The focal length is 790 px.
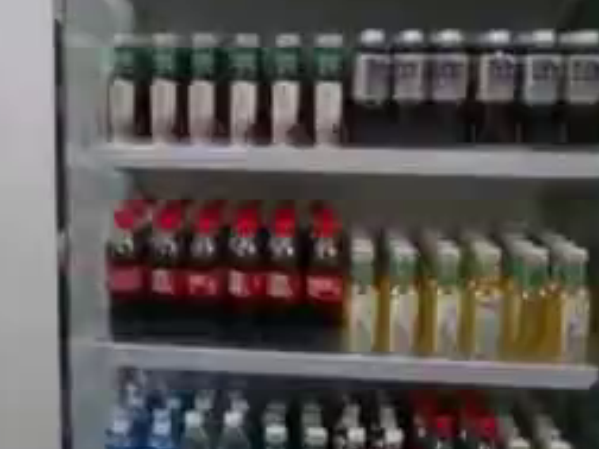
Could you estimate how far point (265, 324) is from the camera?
1418 millimetres

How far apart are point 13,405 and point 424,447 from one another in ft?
3.81

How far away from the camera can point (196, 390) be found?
1578 mm

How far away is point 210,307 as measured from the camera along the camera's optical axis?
1407 mm

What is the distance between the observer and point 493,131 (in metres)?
1.43

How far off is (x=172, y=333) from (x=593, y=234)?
0.77 metres

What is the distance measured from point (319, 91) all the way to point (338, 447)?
25.04 inches

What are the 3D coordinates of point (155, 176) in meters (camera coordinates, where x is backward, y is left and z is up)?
(-1.683, 0.312, 0.101)

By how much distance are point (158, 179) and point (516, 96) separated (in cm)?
73.4

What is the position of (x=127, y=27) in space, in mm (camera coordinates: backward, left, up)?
(-1667, 366, 412)

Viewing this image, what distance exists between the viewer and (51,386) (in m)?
2.00

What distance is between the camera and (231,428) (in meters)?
1.39

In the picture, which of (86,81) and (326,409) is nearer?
(86,81)

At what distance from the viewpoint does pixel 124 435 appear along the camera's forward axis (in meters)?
1.40

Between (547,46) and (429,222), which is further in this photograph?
(429,222)

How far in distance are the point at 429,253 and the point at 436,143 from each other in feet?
0.63

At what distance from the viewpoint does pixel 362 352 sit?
1.39 meters

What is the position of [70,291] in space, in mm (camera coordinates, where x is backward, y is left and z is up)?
(-1294, 390, -112)

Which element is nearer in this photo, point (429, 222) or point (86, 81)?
point (86, 81)

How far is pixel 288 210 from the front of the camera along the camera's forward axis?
154.0 cm

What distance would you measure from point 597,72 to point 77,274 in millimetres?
946
